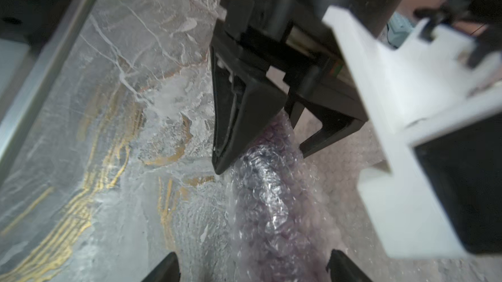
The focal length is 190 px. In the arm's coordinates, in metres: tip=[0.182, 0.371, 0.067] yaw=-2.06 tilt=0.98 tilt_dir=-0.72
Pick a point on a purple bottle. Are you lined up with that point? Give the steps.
Purple bottle: at (276, 281)
Spot straight below the gripper: (234, 261)
Offset right in the picture ≈ 0.010 m
Offset up in the picture ≈ -0.008 m
Picture right, in the arm's axes = (cos(yaw), sin(yaw)) = (cos(-2.06), sin(-2.06)) = (-0.470, -0.883)
Picture up, in the arm's axes = (-sin(yaw), cos(yaw)) = (0.883, -0.470)
Move = offset right * picture right + offset up * picture up = 0.010 * (-0.470, -0.883) + (-0.008) * (0.883, -0.470) = (-0.012, -0.005) m
Goal = tip + move = (0.182, 0.371) + (-0.012, -0.005) = (0.170, 0.366) m
Length of the move = sqrt((-0.012)^2 + (-0.005)^2) = 0.013 m
Lined up (within 0.02 m)? 0.013 < 0.02, so yes
